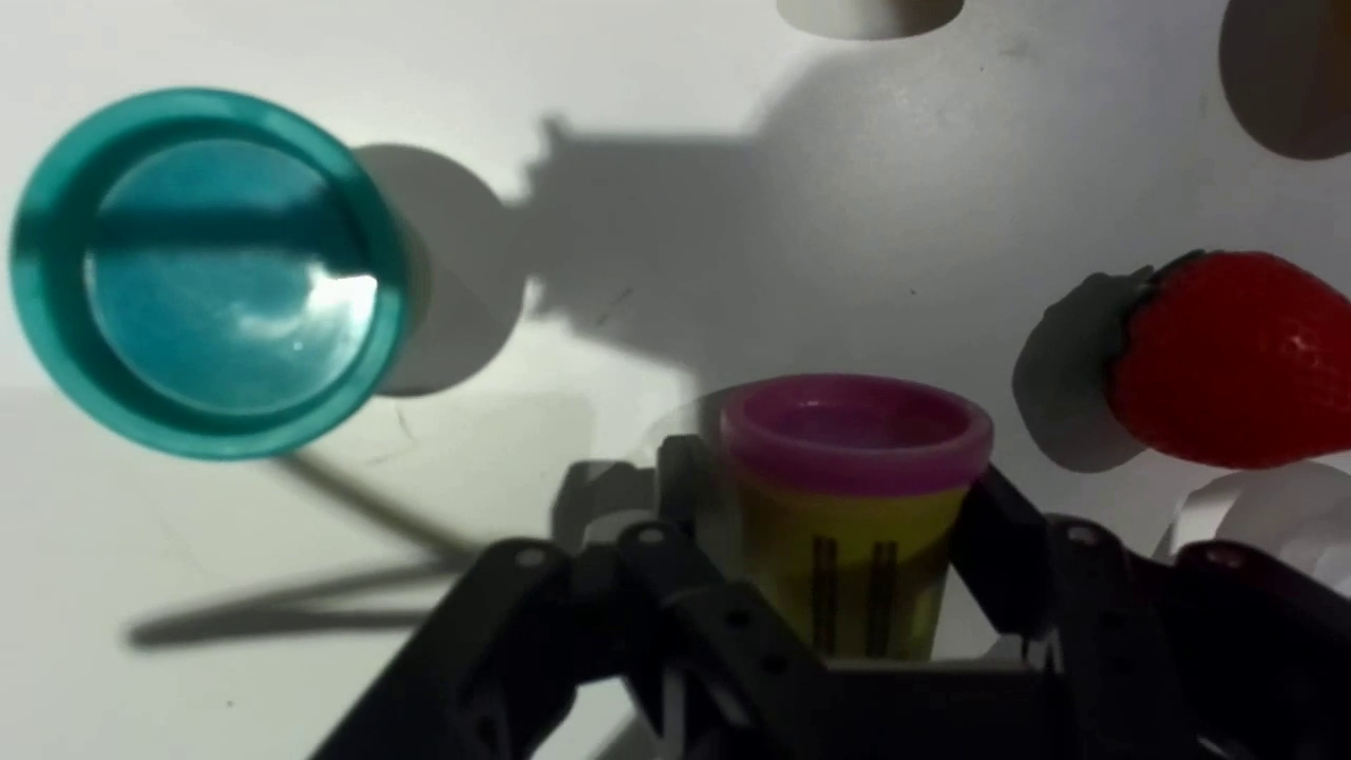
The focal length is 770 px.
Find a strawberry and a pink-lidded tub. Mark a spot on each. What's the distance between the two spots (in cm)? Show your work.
Strawberry: pixel (1235, 360), depth ≈ 14.7 cm
Pink-lidded tub: pixel (854, 528), depth ≈ 13.2 cm
Offset across the image ≈ 8.1 cm
Depth offset = 14.7 - 13.2 = 1.5 cm
Distance = √(offset across the image² + depth offset²) = √(8.1² + 1.5²) = 8.2 cm
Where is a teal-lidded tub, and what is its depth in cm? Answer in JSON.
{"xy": [212, 274], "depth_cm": 11.4}
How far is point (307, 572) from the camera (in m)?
0.171
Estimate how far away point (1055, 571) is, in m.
0.109
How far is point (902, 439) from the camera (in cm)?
15.5
